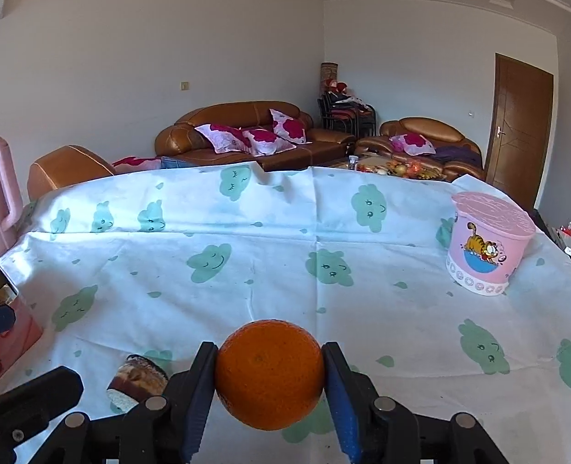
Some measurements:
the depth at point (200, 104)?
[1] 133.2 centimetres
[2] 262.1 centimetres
[2]
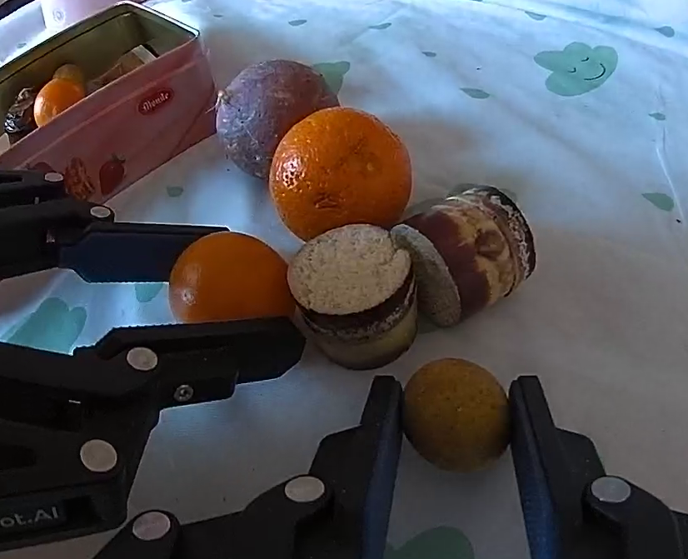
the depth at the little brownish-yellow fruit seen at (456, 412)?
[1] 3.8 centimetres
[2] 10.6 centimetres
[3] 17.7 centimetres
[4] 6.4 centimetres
[2]
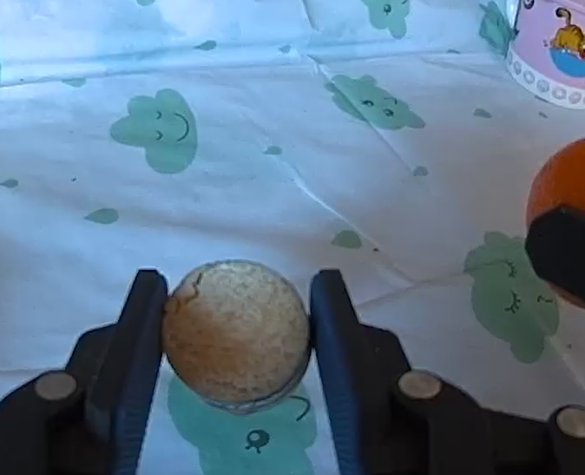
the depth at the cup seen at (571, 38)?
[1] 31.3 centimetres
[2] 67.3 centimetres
[1]
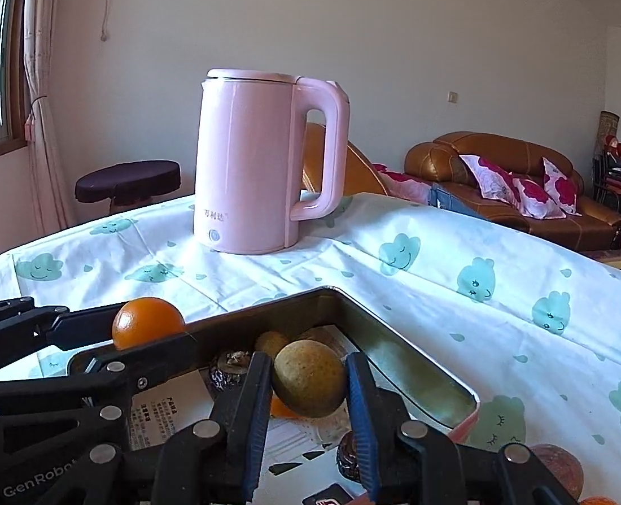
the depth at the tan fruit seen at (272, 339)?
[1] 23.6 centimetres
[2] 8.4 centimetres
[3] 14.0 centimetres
[1]
